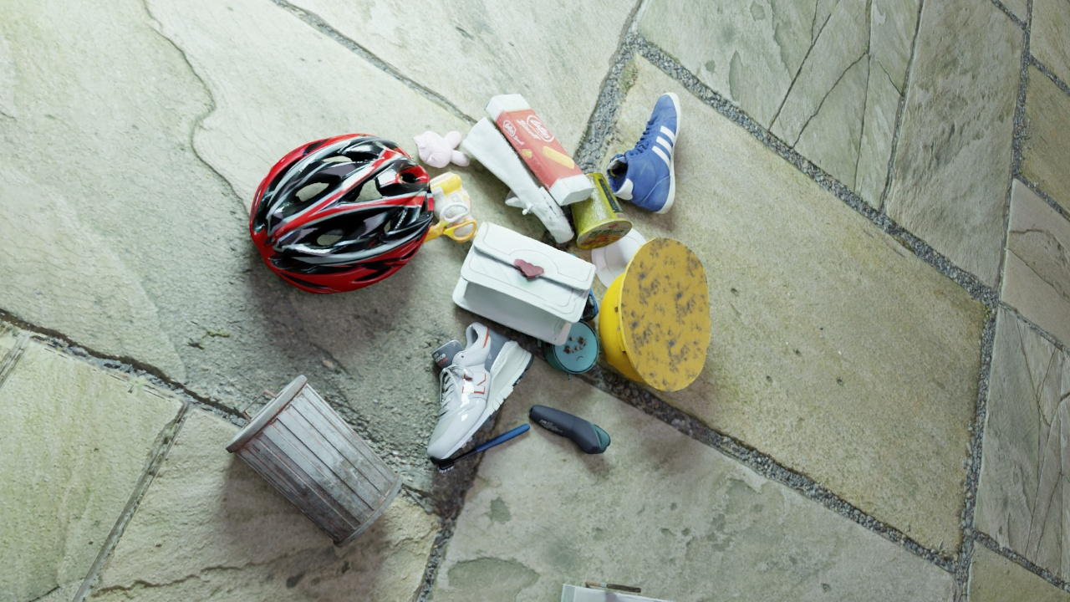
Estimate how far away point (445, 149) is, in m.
1.216
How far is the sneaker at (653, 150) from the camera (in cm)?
140.9
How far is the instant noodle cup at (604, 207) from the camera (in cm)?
132.7
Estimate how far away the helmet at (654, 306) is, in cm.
129.3
